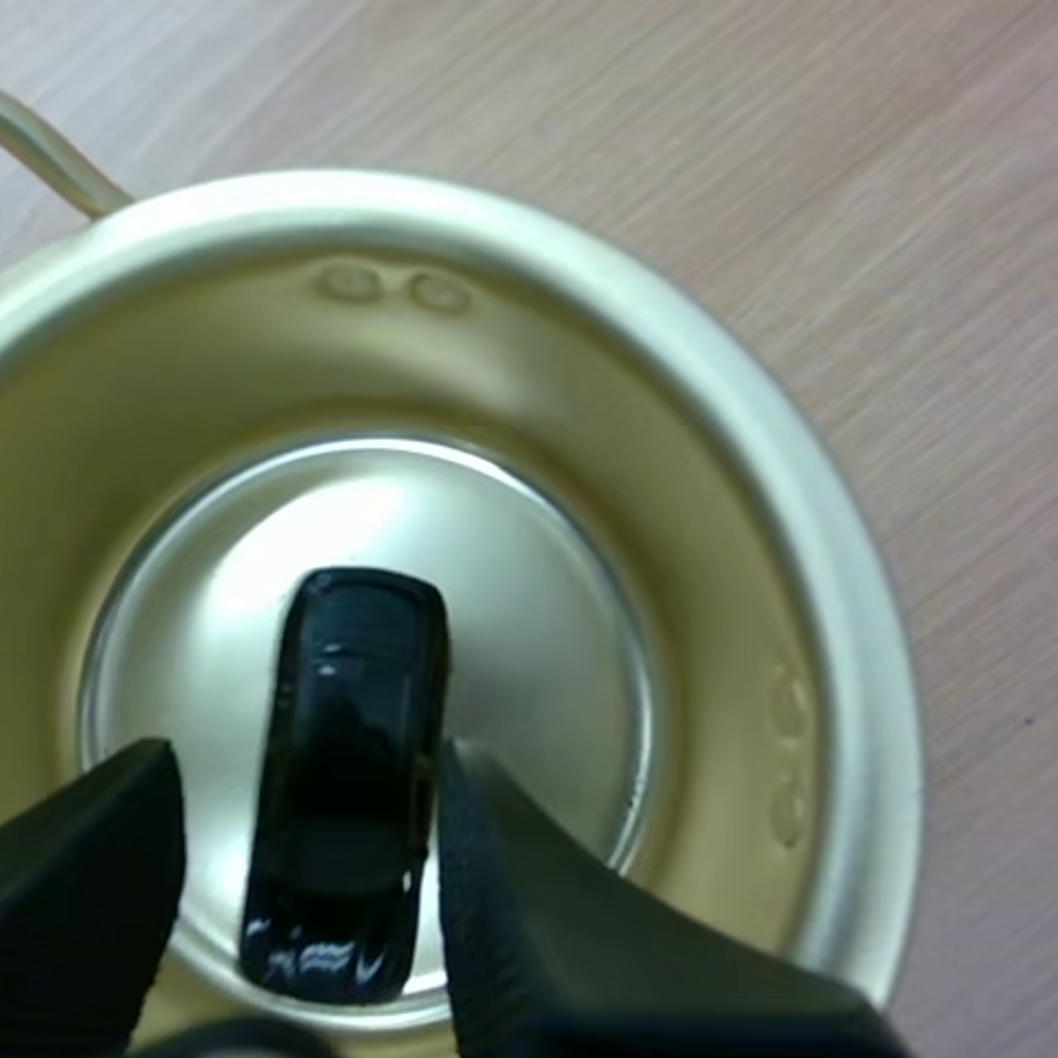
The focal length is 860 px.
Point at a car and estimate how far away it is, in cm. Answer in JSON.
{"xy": [347, 777], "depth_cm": 11.8}
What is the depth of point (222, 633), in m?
0.186
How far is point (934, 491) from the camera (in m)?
0.179
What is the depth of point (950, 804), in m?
0.169
